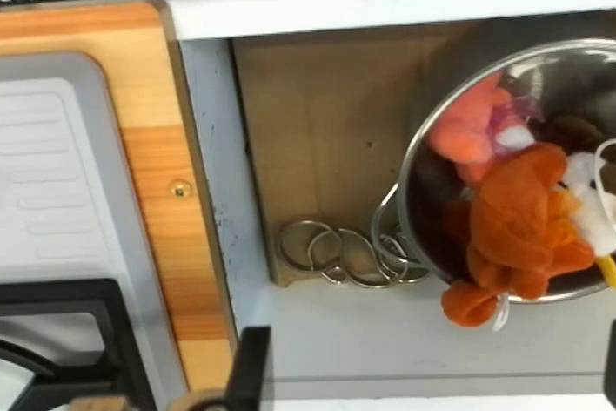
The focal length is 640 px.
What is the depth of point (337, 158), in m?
0.30
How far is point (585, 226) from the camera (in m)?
0.26
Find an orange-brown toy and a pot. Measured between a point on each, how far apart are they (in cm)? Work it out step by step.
Orange-brown toy: pixel (527, 246), depth ≈ 24.7 cm
Pot: pixel (597, 77), depth ≈ 23.5 cm
Difference across the image ≈ 6.6 cm
Depth difference = 24.7 - 23.5 = 1.2 cm
Straight-line distance = sqrt(difference across the image^2 + depth difference^2) = sqrt(6.6^2 + 1.2^2) = 6.7 cm
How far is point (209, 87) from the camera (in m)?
0.24
